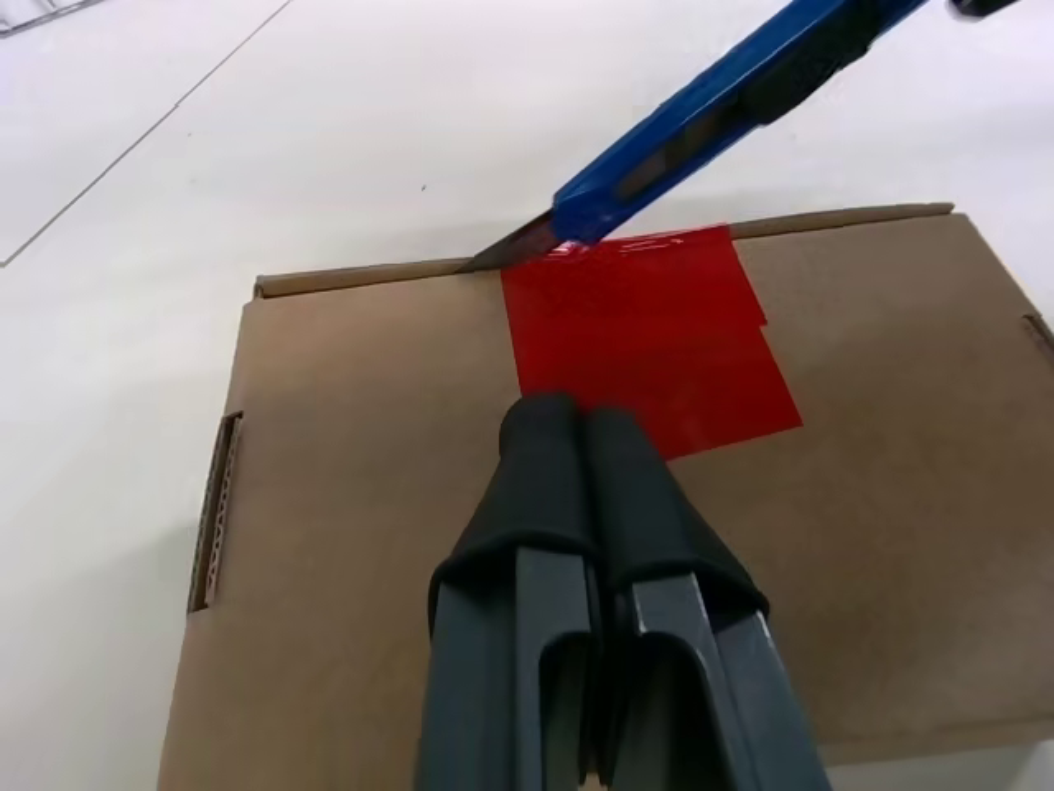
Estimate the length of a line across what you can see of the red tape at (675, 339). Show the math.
Actual span ≈ 4.9 cm
Opposite edges: (519, 379), (765, 317)
Span in the image = √((765 - 519)² + (379 - 317)²) = 254 px
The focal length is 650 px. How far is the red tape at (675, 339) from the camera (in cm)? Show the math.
Distance from the camera = focal length · actual span / span in the image = 650 · 4.9 / 254 = 12.5 cm
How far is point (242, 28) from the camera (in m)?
0.326
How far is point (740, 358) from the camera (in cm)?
11.9
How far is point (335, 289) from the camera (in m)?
0.136
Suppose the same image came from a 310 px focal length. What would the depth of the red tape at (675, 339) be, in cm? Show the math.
Distance from the camera = focal length · actual span / span in the image = 310 · 4.9 / 254 = 6.0 cm
